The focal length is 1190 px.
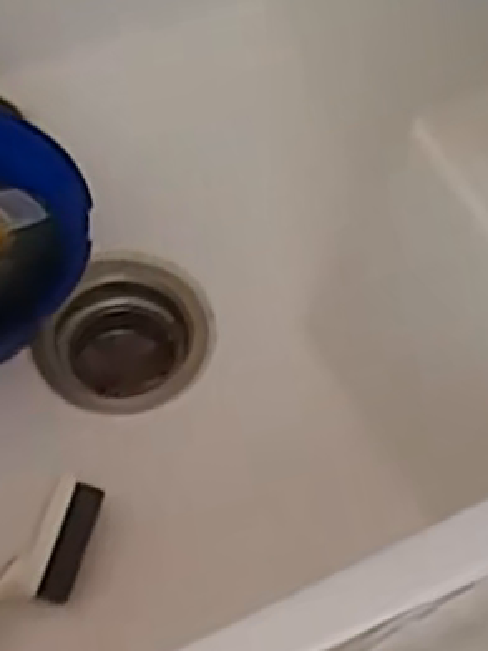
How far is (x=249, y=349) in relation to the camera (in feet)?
2.430

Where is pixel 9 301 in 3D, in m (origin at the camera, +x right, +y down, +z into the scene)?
(-0.130, -0.013, 0.669)

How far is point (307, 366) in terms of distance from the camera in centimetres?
71.9

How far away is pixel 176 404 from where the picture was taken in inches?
28.62

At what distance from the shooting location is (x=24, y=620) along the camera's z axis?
63.0 centimetres

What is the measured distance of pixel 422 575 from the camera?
1.465ft

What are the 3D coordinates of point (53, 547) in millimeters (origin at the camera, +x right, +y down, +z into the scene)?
(-103, 120, 646)

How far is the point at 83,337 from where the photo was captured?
0.793m

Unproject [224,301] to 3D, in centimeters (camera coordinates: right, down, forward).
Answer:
(-1.2, -1.5, 76.9)

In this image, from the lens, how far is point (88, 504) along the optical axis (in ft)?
2.161

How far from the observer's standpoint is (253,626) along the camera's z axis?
17.09 inches

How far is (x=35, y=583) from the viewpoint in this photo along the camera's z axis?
635 mm
